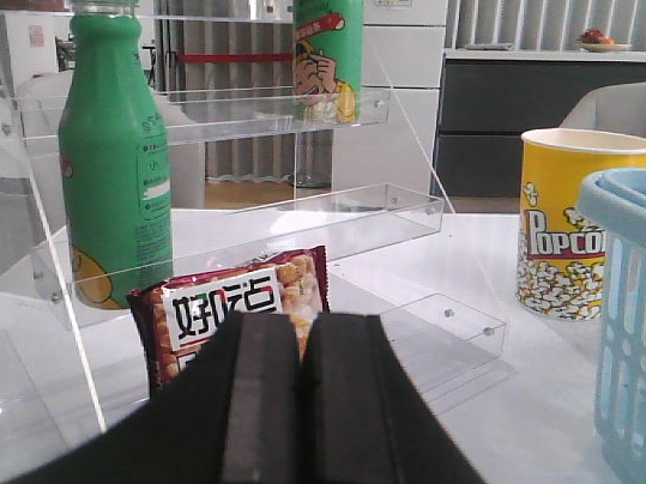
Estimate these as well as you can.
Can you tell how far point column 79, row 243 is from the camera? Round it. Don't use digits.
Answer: thirty-seven centimetres
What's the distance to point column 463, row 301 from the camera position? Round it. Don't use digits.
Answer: sixty-five centimetres
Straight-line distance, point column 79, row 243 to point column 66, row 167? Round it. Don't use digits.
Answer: five centimetres
